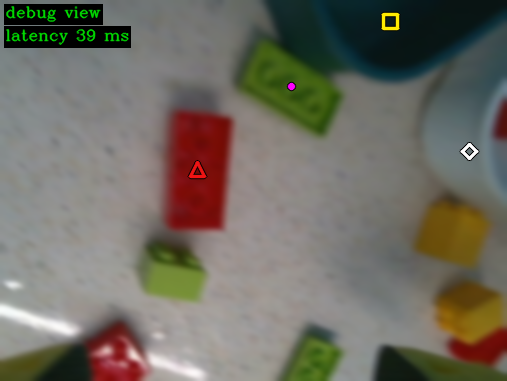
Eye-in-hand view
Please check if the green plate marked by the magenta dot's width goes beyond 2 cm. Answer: Yes
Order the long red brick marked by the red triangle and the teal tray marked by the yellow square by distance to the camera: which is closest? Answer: The long red brick
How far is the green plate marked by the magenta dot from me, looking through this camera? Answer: 23.5 cm
